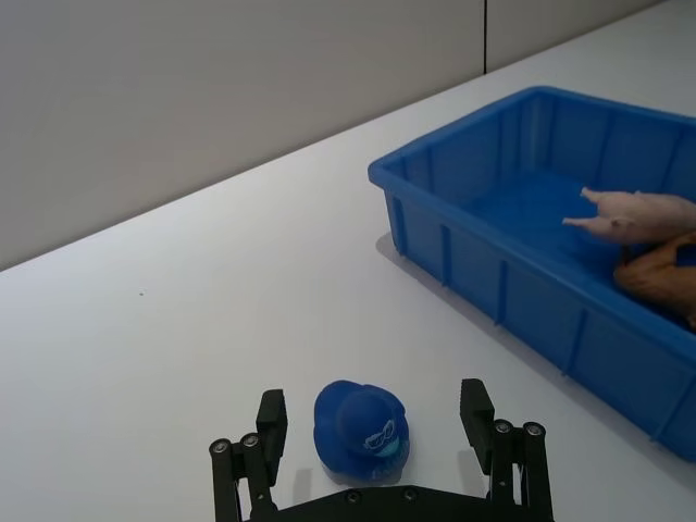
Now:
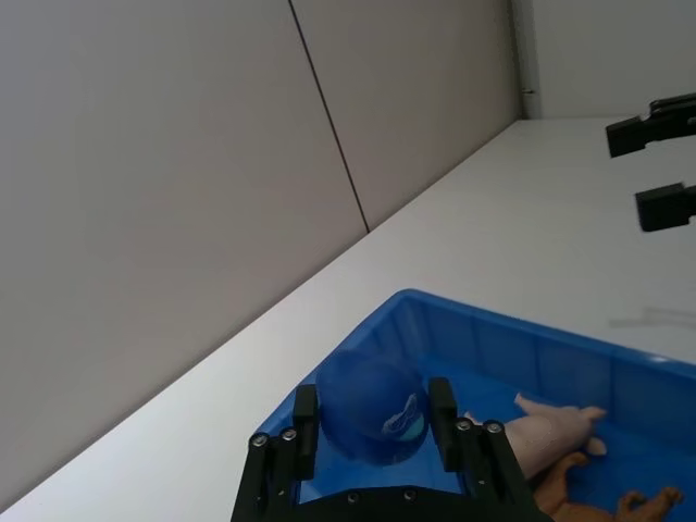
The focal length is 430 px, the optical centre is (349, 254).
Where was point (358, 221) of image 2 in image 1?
[478, 62]
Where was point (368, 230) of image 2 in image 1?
[485, 71]
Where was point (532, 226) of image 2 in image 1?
[675, 88]
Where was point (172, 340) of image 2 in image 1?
[282, 117]
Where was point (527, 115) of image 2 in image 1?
out of view
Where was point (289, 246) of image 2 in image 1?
[408, 61]
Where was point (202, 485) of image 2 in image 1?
[301, 225]
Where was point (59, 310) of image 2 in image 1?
[196, 46]
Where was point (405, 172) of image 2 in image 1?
[540, 20]
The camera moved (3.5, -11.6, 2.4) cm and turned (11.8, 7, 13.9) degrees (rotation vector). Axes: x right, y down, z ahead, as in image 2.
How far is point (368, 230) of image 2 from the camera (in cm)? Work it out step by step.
Same point in image 1: (485, 71)
Lens distortion: small
With the camera's turn undone = (485, 71) rotated by (-11.8, -7, -13.9) degrees = (389, 153)
Disparity in y = 153 − 230 = -77 px
Pixels from centre = 153 − 254 = -101 px
Depth = (focal length × move down − pixels from centre × move ahead) ÷ disparity = (430 × (-11.6) − (-101) × 2.4) ÷ (-77) = (-4988 − (-242.4)) ÷ (-77) = -4745.6 ÷ (-77) = 61.6 cm
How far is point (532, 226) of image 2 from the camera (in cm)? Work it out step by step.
Same point in image 1: (675, 88)
Lens distortion: small
With the camera's turn undone = (675, 88) rotated by (-11.8, -7, -13.9) degrees = (550, 134)
Disparity in y = 134 − 226 = -92 px
Pixels from centre = 134 − 254 = -120 px
Depth = (focal length × move down − pixels from centre × move ahead) ÷ disparity = (430 × (-11.6) − (-120) × 2.4) ÷ (-92) = (-4988 − (-288)) ÷ (-92) = -4700 ÷ (-92) = 51.1 cm
